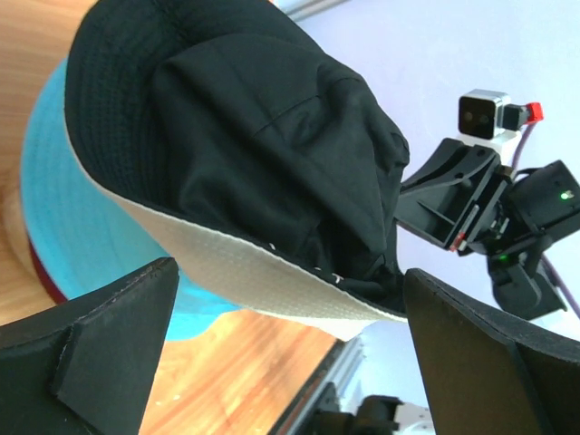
### From this camera angle, which side of the black hat near <236, 140> should you search to find the brim near <92, 245>: left or right?
left

### If the brim near <92, 245> were moved slightly rightward in the frame, would it get farther from the black hat near <236, 140> in the image?
no

